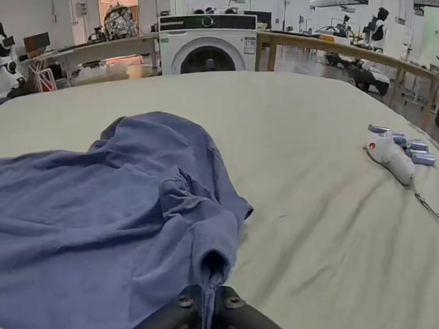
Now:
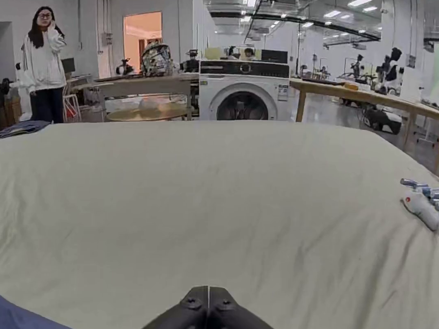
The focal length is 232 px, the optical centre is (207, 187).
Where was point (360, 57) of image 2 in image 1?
[347, 18]
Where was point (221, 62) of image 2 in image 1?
[182, 17]
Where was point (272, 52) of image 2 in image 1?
[256, 13]
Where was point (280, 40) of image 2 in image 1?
[265, 2]
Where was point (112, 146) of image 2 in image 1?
[53, 109]
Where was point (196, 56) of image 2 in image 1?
[168, 18]
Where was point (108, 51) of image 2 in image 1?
[83, 21]
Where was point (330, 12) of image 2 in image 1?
out of view
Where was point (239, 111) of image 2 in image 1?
[205, 67]
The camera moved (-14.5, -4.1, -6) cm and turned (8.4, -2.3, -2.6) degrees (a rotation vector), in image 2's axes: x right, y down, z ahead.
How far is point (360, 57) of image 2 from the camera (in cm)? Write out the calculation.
Match in image 1: (347, 18)
Lens distortion: too large to triangulate
Depth ≈ 478.1 cm
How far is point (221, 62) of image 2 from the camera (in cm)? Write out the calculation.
Match in image 1: (182, 17)
Lens distortion: too large to triangulate
Depth ≈ 132.2 cm
